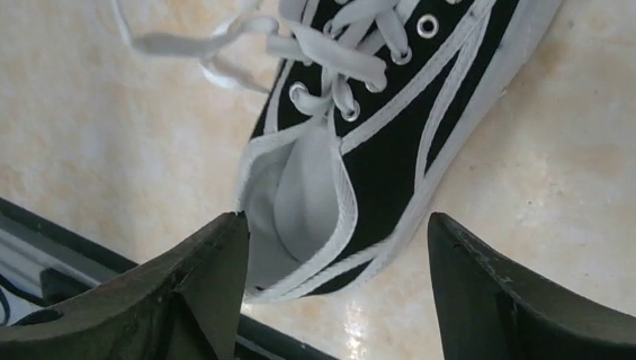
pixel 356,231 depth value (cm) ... 20.3
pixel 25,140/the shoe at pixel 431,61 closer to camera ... shoe at pixel 431,61
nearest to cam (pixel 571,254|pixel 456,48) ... pixel 456,48
